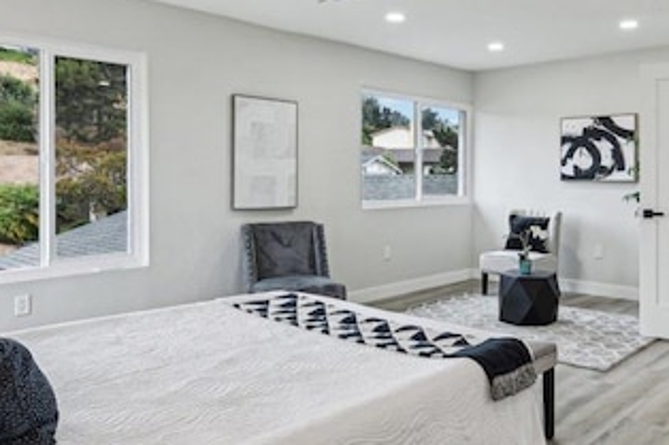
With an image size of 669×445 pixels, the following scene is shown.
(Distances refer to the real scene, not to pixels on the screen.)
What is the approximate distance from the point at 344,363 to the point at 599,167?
4.86 meters

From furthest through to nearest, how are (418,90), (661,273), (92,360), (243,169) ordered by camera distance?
(418,90)
(243,169)
(661,273)
(92,360)

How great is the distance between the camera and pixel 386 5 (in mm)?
4480

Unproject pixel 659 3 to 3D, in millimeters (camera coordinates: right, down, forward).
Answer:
(2300, -1561, 4072)

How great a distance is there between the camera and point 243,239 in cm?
518

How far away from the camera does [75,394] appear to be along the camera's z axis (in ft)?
6.60

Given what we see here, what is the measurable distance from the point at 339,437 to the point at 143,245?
342 centimetres

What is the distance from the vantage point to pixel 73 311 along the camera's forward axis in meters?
4.46

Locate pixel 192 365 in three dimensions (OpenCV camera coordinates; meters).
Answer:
(-0.45, 0.47, 2.25)

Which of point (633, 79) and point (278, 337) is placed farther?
point (633, 79)

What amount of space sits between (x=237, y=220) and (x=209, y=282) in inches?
20.6

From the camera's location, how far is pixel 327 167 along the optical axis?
5.83 m

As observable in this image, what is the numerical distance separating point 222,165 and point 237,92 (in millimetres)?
588

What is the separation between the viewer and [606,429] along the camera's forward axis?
2.93 metres

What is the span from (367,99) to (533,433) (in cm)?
448

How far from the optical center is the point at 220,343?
8.17 feet

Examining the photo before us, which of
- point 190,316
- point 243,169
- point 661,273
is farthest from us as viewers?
point 243,169

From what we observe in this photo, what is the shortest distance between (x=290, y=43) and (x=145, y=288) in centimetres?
231

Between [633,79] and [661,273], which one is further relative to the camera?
[633,79]

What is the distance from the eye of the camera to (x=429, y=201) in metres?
6.87

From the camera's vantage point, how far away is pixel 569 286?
6336 millimetres

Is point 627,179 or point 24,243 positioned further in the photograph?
point 627,179

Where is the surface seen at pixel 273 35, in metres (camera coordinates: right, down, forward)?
(-0.47, -1.57, 5.37)
